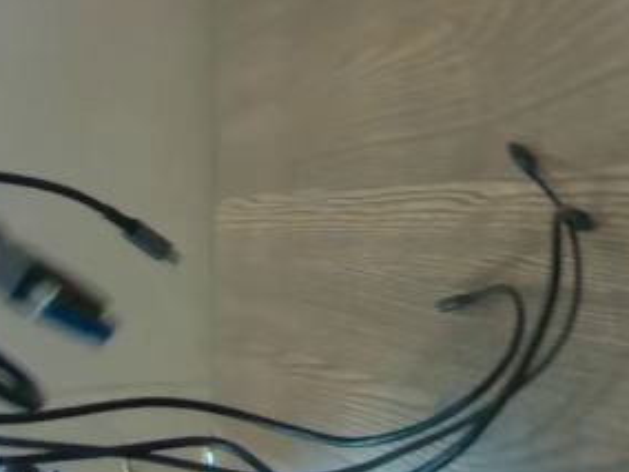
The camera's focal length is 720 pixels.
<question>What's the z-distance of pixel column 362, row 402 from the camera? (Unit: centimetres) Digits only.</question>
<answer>63.5</answer>
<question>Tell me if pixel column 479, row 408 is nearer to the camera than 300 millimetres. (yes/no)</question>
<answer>No.</answer>
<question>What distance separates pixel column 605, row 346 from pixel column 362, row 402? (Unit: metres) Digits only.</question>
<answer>0.278</answer>
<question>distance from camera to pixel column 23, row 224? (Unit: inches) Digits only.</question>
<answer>33.8</answer>
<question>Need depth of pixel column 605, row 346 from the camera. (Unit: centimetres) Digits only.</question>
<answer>40.3</answer>
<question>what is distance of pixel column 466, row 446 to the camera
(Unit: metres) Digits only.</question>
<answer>0.513</answer>
